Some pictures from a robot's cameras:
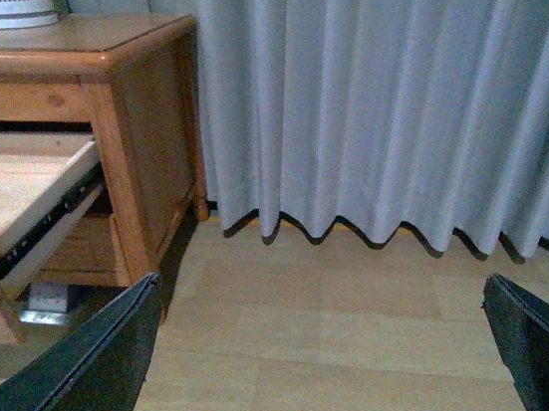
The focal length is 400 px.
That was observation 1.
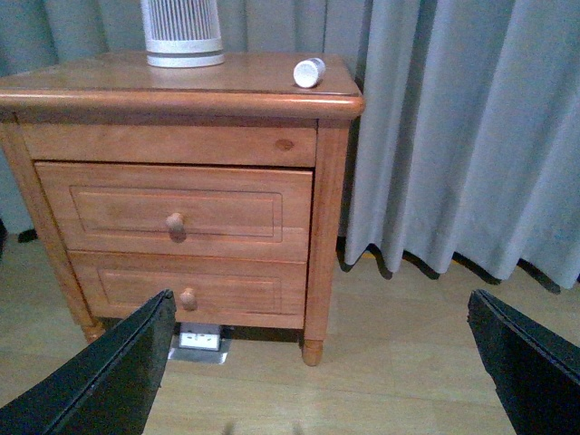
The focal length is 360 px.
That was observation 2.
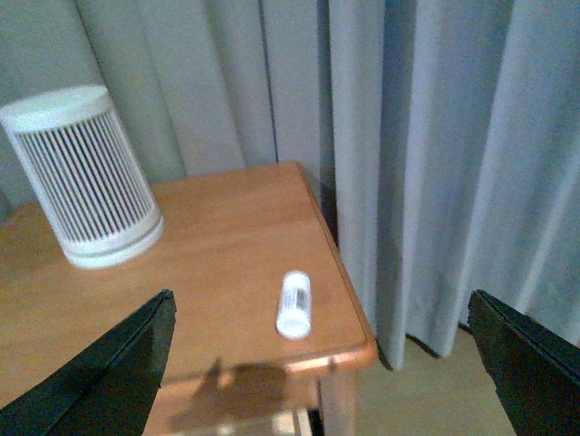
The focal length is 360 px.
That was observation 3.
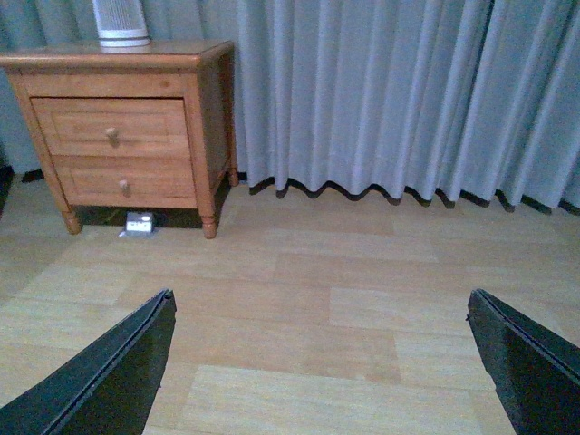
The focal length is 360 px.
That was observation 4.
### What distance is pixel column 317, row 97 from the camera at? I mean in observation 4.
101.9 cm

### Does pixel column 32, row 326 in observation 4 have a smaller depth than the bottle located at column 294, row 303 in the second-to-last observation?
no

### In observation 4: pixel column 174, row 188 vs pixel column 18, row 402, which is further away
pixel column 174, row 188

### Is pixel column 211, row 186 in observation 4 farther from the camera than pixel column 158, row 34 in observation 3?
yes

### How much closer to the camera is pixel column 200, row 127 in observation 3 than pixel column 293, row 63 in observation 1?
20.3 cm

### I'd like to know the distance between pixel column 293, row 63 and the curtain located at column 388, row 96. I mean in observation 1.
20.0 cm

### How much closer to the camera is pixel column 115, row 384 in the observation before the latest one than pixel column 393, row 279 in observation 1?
81.1 cm

